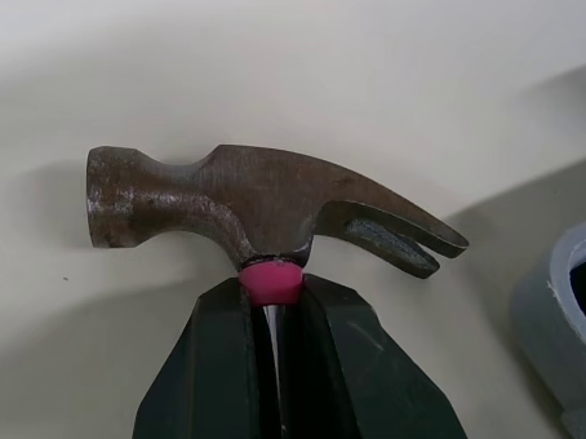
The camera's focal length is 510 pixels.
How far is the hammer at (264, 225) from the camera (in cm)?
10.6
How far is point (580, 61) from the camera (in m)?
0.149
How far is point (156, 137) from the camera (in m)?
0.130
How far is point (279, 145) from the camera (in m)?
0.130
